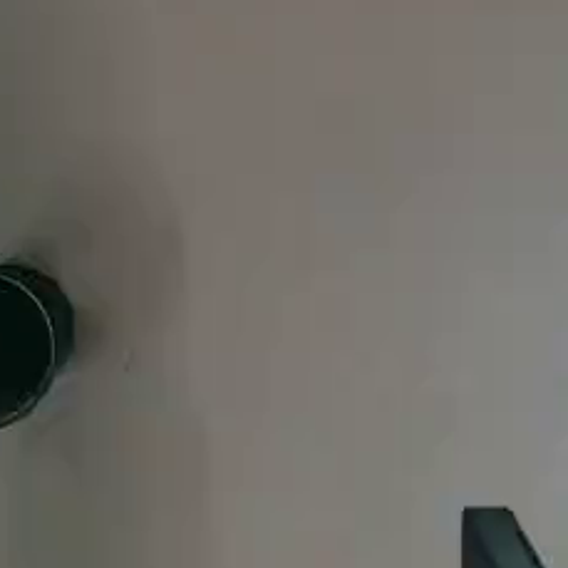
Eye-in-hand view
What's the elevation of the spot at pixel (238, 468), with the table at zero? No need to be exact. 0 centimetres
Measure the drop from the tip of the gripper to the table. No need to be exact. 47 centimetres
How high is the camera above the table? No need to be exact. 63 centimetres
